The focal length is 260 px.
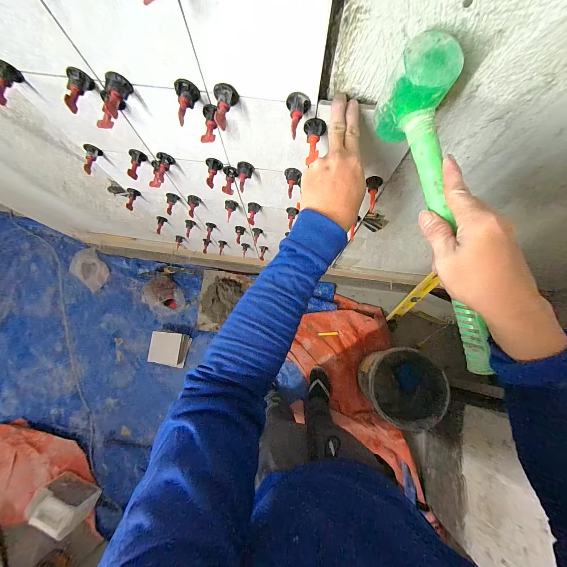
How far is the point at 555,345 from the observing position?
216 mm

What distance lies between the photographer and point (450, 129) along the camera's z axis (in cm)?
37.5

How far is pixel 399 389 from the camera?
3.866 ft

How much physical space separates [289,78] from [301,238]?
20.0cm

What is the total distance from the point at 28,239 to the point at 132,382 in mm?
1068

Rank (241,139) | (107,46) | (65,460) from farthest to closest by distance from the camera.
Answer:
1. (65,460)
2. (241,139)
3. (107,46)

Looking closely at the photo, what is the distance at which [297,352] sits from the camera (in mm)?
1411

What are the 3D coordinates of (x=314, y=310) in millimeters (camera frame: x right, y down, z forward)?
(171, 149, 1421)

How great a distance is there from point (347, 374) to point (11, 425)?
1716 mm

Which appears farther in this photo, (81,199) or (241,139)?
(81,199)

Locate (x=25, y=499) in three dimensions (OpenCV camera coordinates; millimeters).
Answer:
(-1274, 1064, 1270)

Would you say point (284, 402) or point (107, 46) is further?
point (284, 402)

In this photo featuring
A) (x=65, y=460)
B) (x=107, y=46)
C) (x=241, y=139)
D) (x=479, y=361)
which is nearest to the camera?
(x=479, y=361)

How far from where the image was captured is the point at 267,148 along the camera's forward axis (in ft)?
1.437

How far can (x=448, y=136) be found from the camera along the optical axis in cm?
38.9

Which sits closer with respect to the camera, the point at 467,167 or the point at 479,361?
the point at 479,361

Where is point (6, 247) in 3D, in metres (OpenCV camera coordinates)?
(-1.628, -0.214, 1.516)

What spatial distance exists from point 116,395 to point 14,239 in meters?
1.128

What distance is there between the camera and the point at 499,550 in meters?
0.819

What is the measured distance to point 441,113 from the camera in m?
0.353

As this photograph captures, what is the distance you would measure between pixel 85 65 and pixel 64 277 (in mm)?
1551

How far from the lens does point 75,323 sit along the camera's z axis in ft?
4.689

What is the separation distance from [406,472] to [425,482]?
0.131 m
